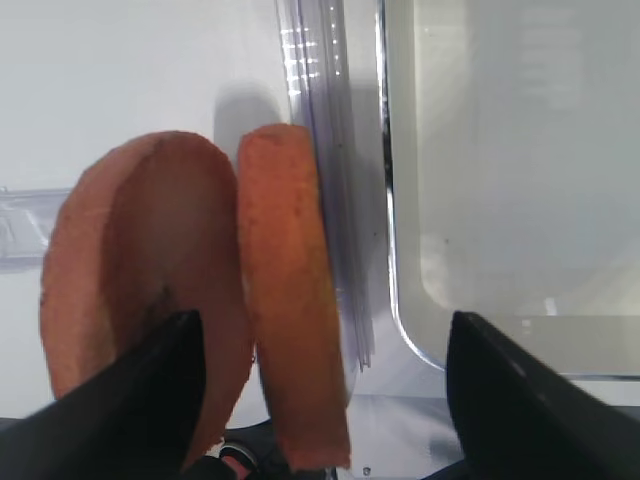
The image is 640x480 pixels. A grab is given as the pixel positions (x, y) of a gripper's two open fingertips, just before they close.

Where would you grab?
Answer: [[356, 209], [432, 200]]

